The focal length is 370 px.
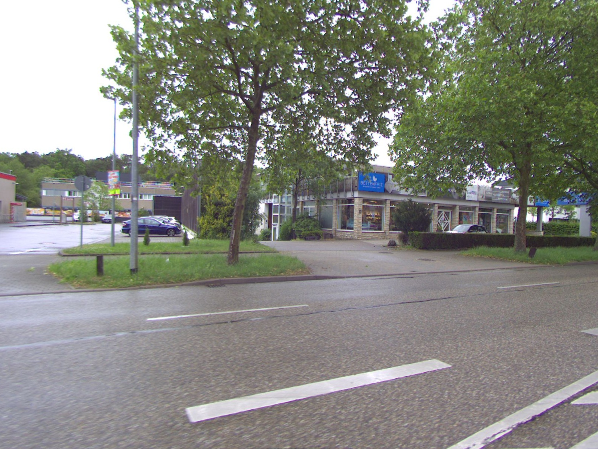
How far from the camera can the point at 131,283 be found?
29.3ft

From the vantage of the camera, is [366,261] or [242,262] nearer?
[242,262]

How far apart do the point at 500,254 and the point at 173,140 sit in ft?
53.5

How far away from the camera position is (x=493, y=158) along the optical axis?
16498 mm

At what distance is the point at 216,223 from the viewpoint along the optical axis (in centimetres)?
2152

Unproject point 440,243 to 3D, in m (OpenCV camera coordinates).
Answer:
(8.69, 1.08, 22.77)

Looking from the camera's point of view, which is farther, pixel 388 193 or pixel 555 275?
pixel 388 193

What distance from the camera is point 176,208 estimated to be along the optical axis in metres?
62.7

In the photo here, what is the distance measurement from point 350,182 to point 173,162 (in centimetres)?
1765

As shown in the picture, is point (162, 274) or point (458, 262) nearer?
point (162, 274)

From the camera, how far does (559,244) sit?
24.2m

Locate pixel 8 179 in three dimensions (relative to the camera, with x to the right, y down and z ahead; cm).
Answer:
(-3239, -487, 4034)

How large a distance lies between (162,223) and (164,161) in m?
14.3

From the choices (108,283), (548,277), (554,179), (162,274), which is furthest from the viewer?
(554,179)

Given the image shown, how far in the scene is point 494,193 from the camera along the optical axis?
38871mm

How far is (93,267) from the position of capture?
31.5ft

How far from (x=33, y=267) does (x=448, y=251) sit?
1818 centimetres

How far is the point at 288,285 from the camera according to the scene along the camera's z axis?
9124 mm

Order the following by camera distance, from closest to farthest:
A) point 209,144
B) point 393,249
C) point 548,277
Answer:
point 548,277, point 209,144, point 393,249

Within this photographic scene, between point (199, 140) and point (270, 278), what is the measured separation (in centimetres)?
773

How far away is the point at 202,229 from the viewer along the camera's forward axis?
22066mm

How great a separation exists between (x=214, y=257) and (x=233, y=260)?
2.36ft

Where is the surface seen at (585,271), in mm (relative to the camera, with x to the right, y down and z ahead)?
(10605, 1656, 13877)
